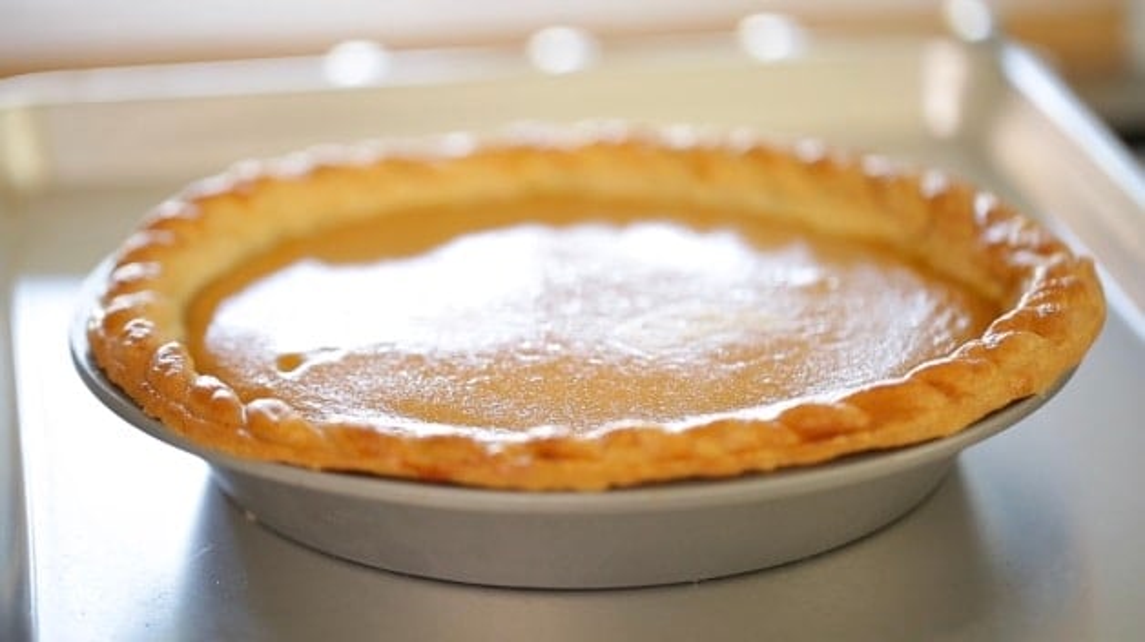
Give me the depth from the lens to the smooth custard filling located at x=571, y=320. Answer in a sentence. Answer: Seen from the camera, the smooth custard filling located at x=571, y=320 lies at a depth of 659mm.
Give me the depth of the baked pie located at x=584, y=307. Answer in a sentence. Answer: Seen from the camera, the baked pie located at x=584, y=307 lies at a depth of 668mm.
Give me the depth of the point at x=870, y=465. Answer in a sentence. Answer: Seen from the camera, the point at x=870, y=465 lies at a depth of 563mm.
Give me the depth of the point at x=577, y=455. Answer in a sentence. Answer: Seen from the camera, the point at x=577, y=455 lies at a depth of 558mm.
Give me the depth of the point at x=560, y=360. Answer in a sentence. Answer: Seen from the camera, the point at x=560, y=360 lies at a depth of 632mm.
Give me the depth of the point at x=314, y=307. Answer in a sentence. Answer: Seen from the camera, the point at x=314, y=307 lies at a depth of 672mm.
